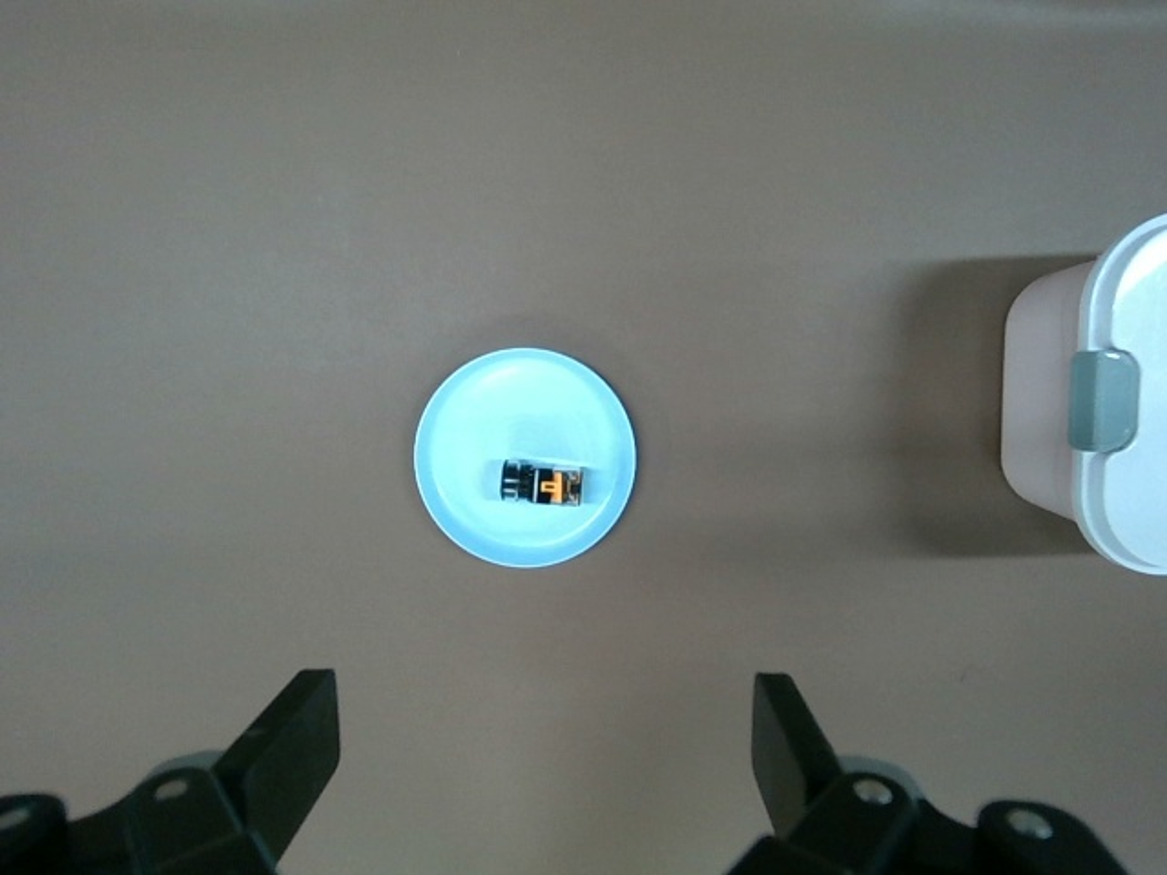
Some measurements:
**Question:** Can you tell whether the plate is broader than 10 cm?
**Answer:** Yes

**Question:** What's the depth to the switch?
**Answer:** 57.8 cm

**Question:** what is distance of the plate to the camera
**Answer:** 60.2 cm

